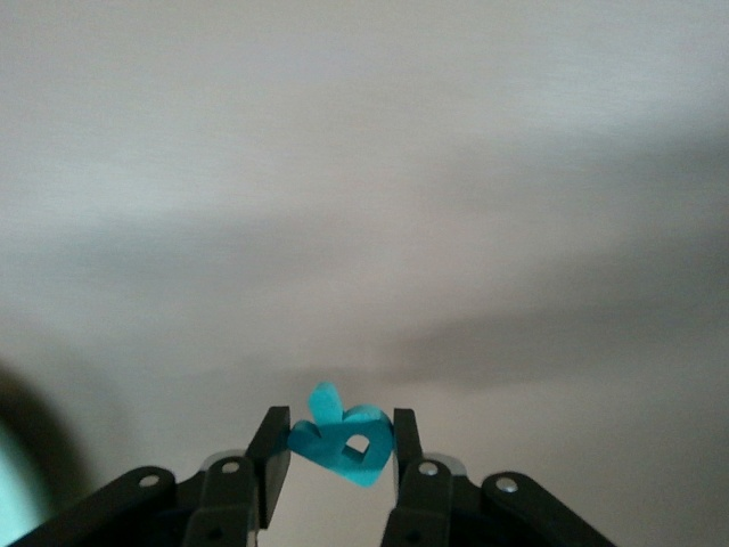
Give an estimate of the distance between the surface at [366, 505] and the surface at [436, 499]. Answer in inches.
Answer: About 5.9 inches.
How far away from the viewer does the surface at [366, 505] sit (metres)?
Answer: About 0.234 metres.
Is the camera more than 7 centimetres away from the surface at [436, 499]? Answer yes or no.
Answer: Yes.
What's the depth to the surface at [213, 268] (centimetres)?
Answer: About 21.1 centimetres.
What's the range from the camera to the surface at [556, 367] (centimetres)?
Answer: About 21.0 centimetres.
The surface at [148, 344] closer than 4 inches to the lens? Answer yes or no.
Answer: No.
